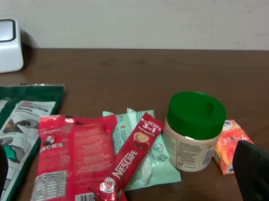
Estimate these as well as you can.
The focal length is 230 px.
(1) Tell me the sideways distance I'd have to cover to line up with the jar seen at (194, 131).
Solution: 3.4in right.
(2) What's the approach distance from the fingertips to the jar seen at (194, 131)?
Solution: 5.1in.
